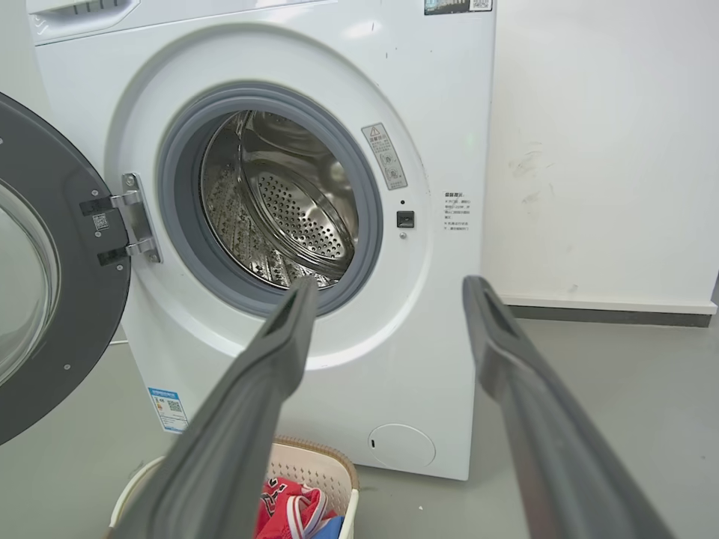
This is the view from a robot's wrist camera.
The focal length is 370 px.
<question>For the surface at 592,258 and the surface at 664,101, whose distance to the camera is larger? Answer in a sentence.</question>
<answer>The farther one is the surface at 592,258.</answer>
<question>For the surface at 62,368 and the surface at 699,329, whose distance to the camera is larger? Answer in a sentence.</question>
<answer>The farther one is the surface at 699,329.</answer>
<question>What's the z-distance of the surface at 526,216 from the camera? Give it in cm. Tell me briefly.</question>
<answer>Maybe 99 centimetres.</answer>
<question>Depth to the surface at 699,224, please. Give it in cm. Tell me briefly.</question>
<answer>87 centimetres or so.</answer>
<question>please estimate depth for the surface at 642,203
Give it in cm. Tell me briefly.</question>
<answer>About 89 centimetres from the camera.</answer>
